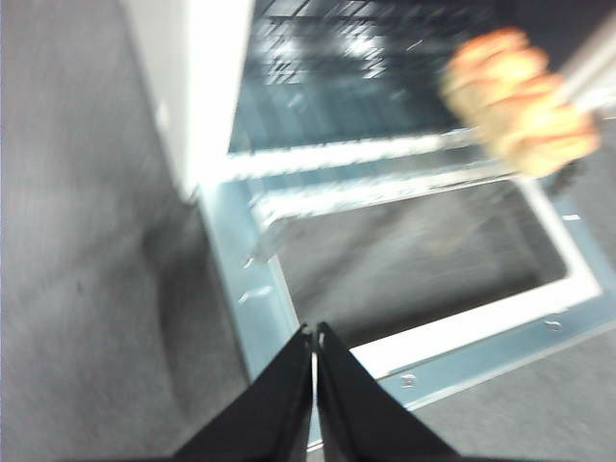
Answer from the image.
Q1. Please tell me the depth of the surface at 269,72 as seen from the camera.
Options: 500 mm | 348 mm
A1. 348 mm

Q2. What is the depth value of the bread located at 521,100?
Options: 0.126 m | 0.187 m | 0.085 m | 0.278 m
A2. 0.278 m

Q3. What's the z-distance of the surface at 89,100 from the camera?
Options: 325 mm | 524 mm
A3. 325 mm

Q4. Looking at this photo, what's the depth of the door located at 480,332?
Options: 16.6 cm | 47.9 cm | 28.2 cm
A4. 28.2 cm

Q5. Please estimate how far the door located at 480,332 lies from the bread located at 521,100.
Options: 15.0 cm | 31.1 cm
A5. 15.0 cm

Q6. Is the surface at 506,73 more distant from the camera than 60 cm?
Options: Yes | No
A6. No

